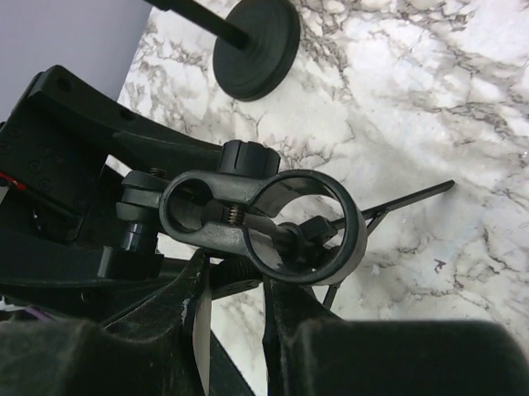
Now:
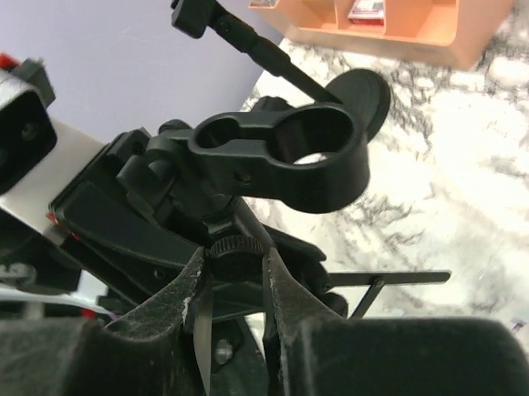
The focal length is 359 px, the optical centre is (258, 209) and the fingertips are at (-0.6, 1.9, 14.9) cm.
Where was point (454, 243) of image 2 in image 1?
[377, 187]
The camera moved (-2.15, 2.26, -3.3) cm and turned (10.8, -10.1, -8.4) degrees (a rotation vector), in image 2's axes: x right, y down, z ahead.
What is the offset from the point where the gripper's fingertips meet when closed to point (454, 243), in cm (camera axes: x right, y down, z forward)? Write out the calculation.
In image 1: (377, 187)
Lens distortion: small
Without the rotation = (377, 187) rotated by (-10.8, 10.1, 8.4) degrees = (451, 280)
Disparity in y = 280 - 243 = 37 px
Pixels from centre = 280 - 209 = 71 px
Depth = (focal length * move down - pixels from centre * move ahead) / disparity = (359 * 2.26 - 71 * (-3.3)) / 37 = (811.34 - (-234.3)) / 37 = 1045.64 / 37 = 28.3 cm
Right of the camera: about 15.7 cm
Down from the camera: about 2.7 cm
Offset = (right, down, depth) - fingertips = (15.7, 2.7, 28.3) - (-0.6, 1.9, 14.9) = (16.3, 0.8, 13.4) cm
Between the fingers? no
